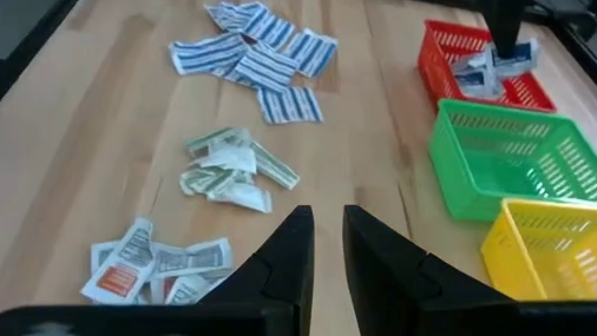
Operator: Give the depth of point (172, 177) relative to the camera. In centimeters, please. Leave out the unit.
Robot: 31.8
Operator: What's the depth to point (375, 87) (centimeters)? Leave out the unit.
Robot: 45.3
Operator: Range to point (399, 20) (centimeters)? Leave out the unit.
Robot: 57.3
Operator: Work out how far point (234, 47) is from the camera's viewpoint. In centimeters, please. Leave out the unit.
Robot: 43.6
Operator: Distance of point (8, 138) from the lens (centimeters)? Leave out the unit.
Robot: 31.1
